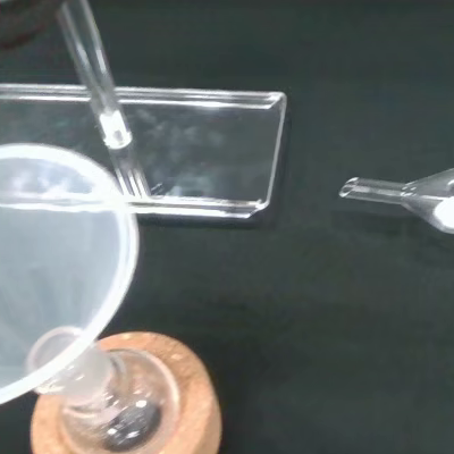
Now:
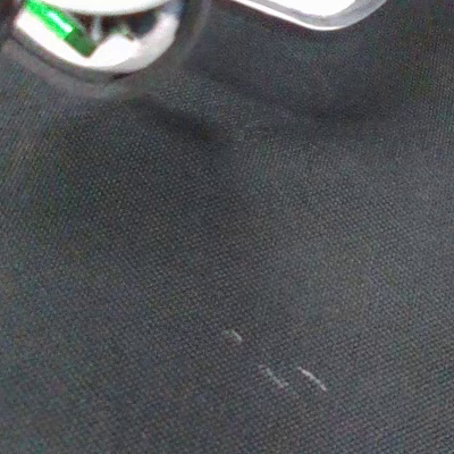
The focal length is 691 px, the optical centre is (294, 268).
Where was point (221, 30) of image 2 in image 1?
out of view
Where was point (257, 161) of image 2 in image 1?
out of view
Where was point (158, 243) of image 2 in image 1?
out of view
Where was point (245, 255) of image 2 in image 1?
out of view
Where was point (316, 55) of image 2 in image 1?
out of view
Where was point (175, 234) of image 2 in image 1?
out of view
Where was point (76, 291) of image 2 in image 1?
out of view
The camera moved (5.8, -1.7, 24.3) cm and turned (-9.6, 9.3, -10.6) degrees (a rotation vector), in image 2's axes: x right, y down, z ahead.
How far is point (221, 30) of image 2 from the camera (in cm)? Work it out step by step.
Same point in image 1: out of view, so can't triangulate
Depth by eye: about 14.3 cm
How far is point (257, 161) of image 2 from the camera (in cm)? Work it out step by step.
Same point in image 1: out of view, so can't triangulate
Depth by eye: about 13.2 cm
